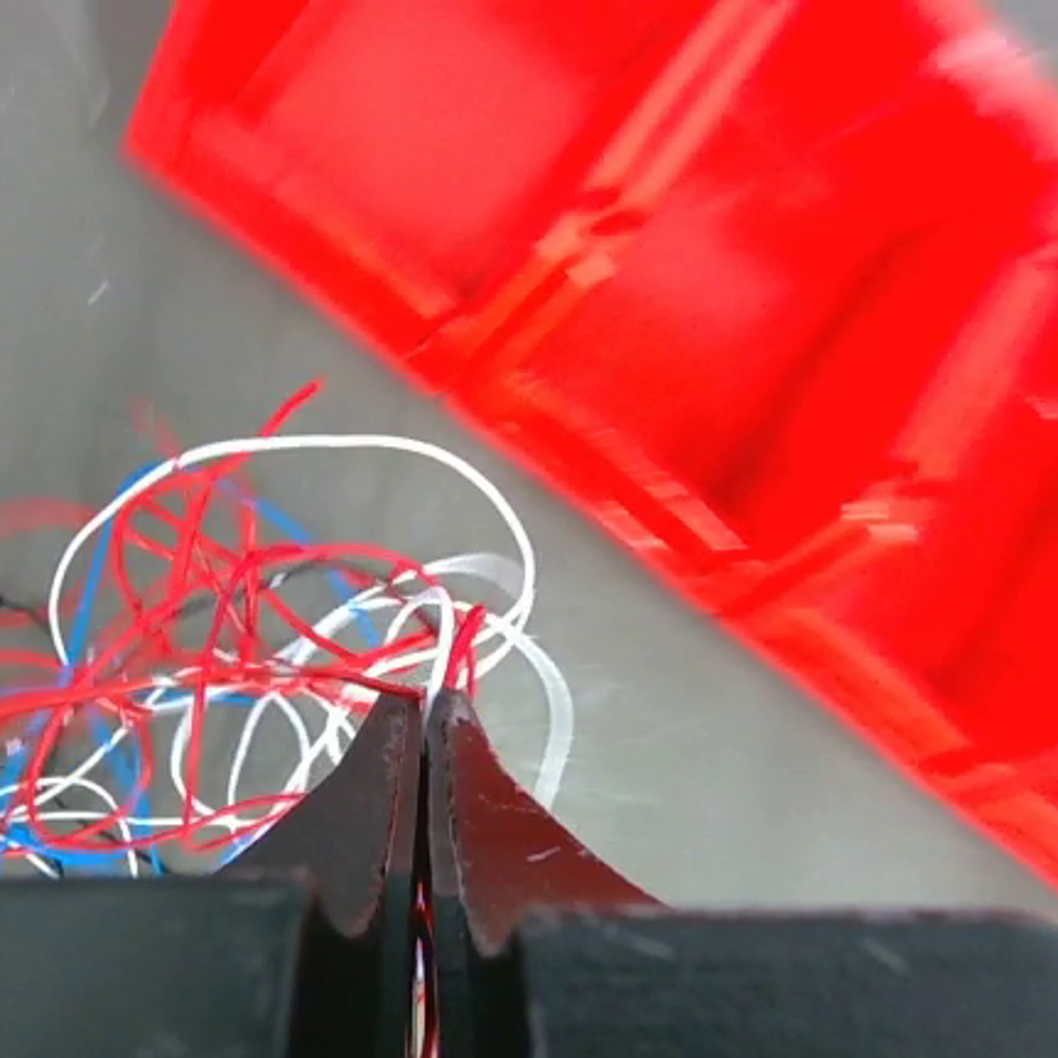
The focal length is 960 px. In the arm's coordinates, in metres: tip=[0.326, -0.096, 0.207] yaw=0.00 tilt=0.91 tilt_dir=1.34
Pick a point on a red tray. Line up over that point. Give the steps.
Red tray: pixel (791, 276)
Spot straight below the gripper: (280, 652)
Gap right in the picture ≈ 0.195 m
Gap up in the picture ≈ 0.142 m
Picture right, in the arm's axes = (cos(yaw), sin(yaw)) = (cos(0.00), sin(0.00)) = (1.000, 0.000)
Picture up, in the arm's axes = (-sin(yaw), cos(yaw)) = (0.000, 1.000)
Move = gap right × picture right + gap up × picture up = 0.195 × (1.000, 0.000) + 0.142 × (0.000, 1.000) = (0.195, 0.142) m
Goal = tip + move = (0.326, -0.096) + (0.195, 0.142) = (0.521, 0.046) m
Length of the move = √(0.195² + 0.142²) = 0.241 m
Already lined up (within 0.02 m)? 0.241 ≥ 0.02, so no
